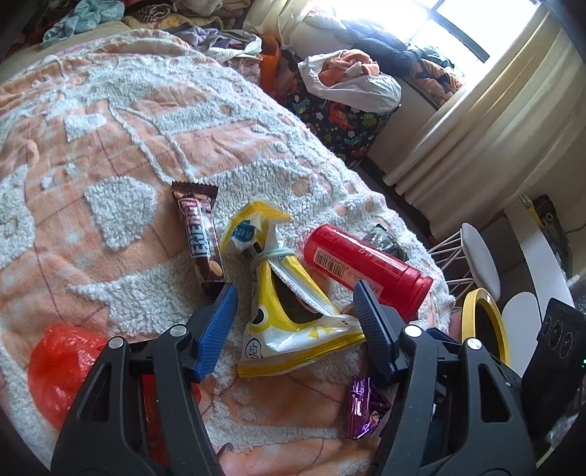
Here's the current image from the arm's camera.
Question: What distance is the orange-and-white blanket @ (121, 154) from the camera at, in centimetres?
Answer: Around 13.0 centimetres.

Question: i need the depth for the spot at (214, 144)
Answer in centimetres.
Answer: Depth: 17.7 centimetres.

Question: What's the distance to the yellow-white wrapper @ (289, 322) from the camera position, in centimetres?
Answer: I'd estimate 11.0 centimetres.

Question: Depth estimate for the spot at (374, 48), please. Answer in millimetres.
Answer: About 899 millimetres.

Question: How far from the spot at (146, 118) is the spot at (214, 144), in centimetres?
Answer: Approximately 8.2 centimetres.

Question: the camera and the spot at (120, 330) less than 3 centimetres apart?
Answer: no

